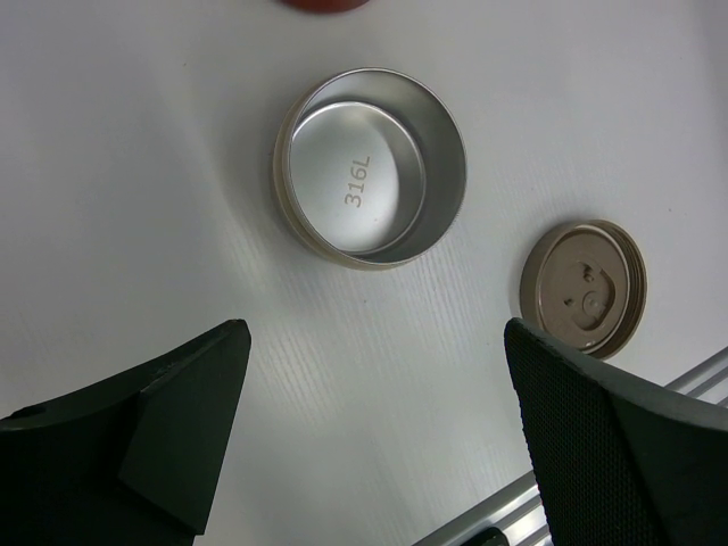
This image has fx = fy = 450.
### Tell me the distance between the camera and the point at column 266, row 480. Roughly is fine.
0.29 m

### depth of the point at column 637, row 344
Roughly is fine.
0.40 m

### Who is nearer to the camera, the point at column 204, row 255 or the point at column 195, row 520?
the point at column 195, row 520

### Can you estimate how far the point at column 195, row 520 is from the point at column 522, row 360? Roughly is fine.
0.10 m

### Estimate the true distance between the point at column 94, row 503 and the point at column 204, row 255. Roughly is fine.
0.21 m

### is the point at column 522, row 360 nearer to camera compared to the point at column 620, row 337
yes

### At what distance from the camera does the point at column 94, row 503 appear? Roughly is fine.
0.07 m

